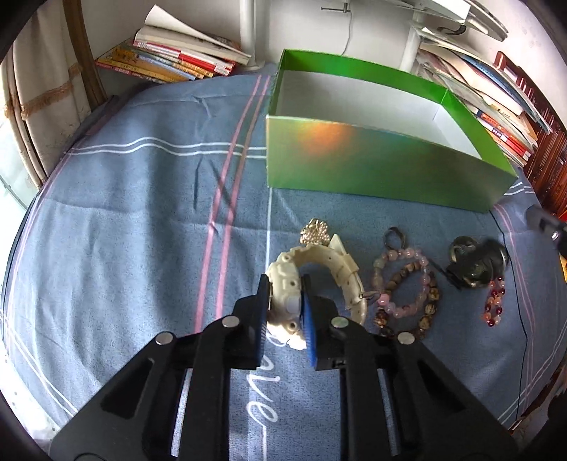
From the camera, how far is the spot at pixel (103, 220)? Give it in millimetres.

165 mm.

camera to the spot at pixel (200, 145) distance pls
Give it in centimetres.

21.9 cm.

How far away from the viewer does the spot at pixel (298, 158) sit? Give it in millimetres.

155 mm.

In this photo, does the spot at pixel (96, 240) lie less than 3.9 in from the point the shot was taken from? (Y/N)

N.

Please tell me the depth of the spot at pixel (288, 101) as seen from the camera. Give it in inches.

10.5 in.

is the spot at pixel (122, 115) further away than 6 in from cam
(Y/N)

Y.

